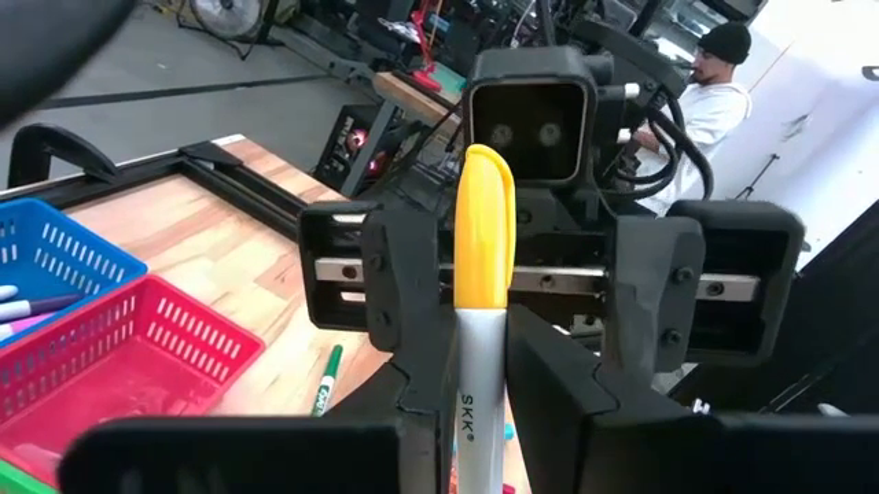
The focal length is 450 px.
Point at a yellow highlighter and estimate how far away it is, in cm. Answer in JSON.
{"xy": [486, 192], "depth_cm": 10.1}
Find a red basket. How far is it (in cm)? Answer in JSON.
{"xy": [144, 356], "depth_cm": 35.8}
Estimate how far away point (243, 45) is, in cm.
388.6
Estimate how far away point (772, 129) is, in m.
3.588
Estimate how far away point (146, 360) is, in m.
0.357
